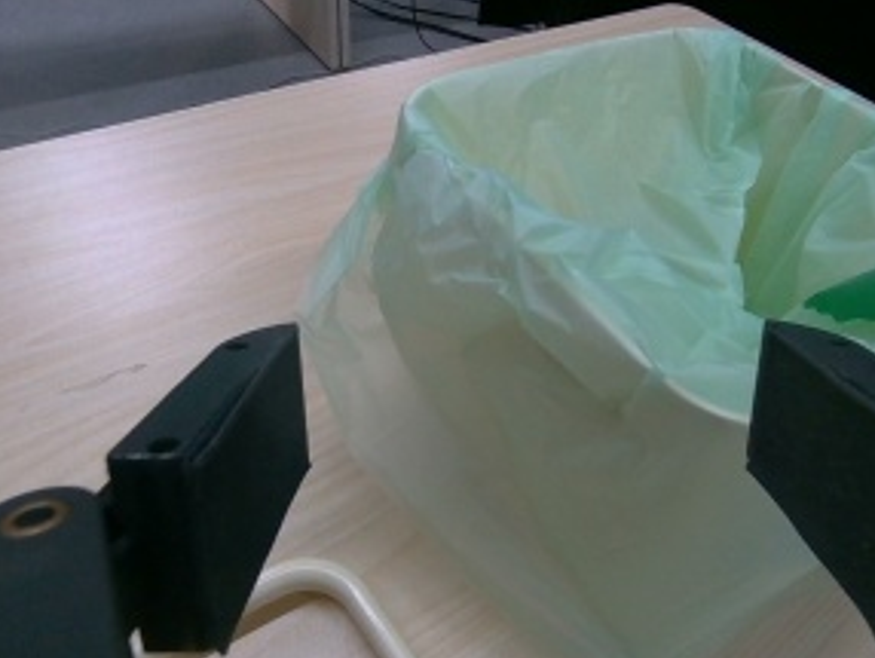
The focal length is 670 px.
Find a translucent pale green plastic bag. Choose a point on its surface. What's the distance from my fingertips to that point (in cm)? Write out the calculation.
Where the fingertips would meet: at (531, 360), depth ~ 11.4 cm
Translucent pale green plastic bag: at (637, 194), depth ~ 25.4 cm
Ahead = object depth - fingertip depth = 25.4 - 11.4 = 14.0 cm
Right of the fingertips ~ 5.2 cm
Down from the fingertips ~ -5.4 cm
Total distance = sqrt(ahead**2 + right**2 + down**2) = sqrt(14.0**2 + 5.2**2 + (-5.4)**2) = 15.9 cm
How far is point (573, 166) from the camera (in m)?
0.24
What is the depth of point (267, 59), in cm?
179.6
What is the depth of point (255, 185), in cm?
40.3
